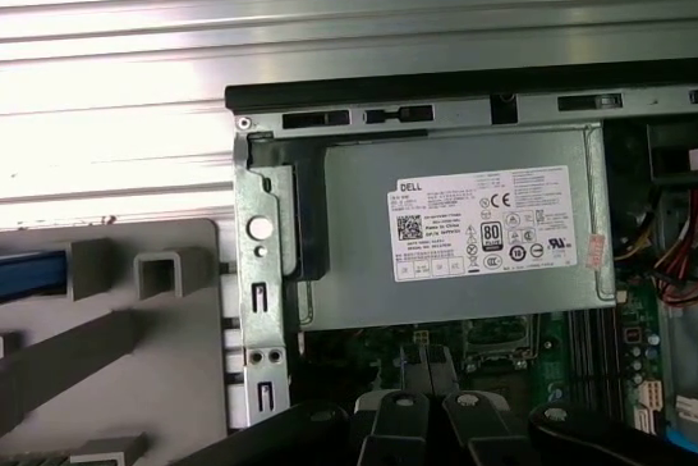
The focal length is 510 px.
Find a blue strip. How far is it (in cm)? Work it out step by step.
Pixel: (27, 273)
Endpoints: (24, 254), (29, 295)
Size in the image = √((29 − 24)² + (295 − 254)²) = 41 px
True size ≈ 2.5 cm
Depth = focal length × true size / size in the image = 510 × 2.5 / 41 = 31.1 cm
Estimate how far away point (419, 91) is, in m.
0.204
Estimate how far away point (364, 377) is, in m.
0.343
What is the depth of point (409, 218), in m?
0.212
